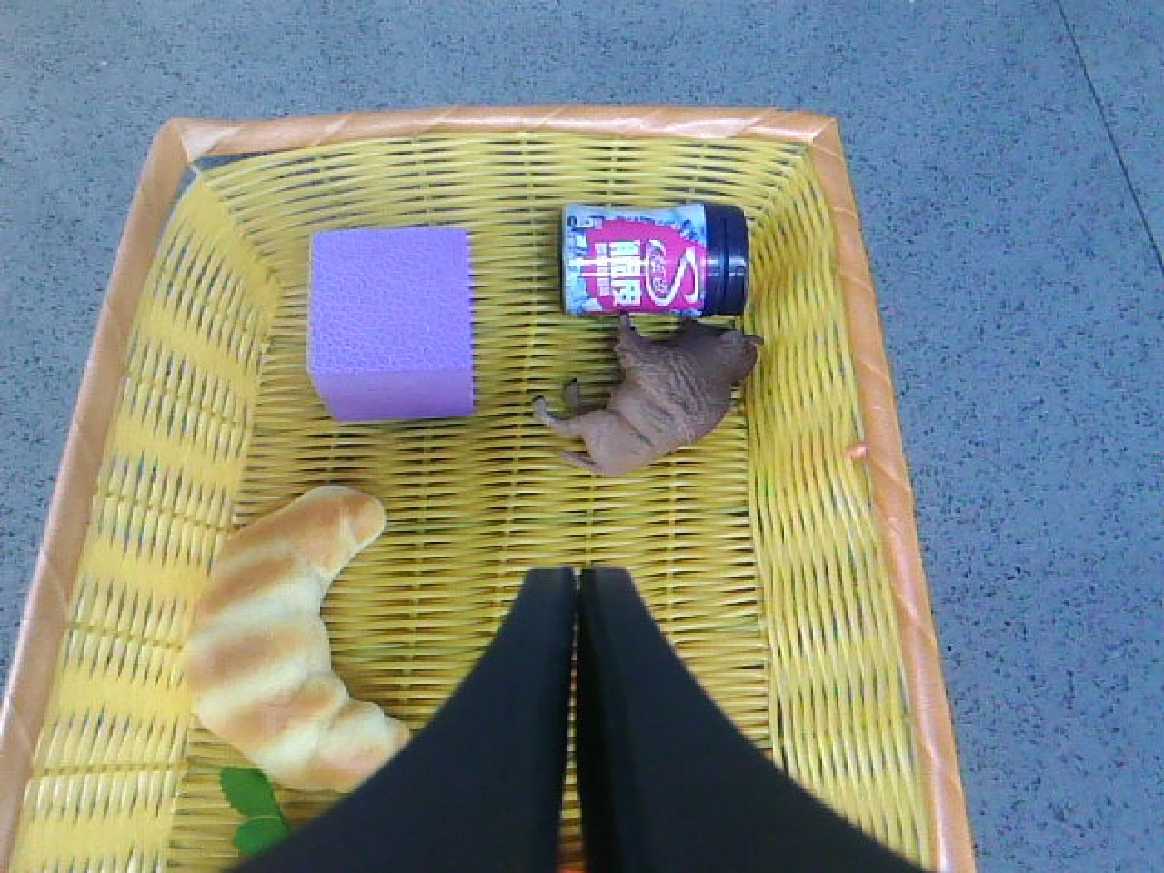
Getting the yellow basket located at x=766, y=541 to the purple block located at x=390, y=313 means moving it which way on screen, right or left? Left
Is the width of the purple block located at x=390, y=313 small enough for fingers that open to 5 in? Yes
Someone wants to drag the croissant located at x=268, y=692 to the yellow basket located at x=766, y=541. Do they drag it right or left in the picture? Right
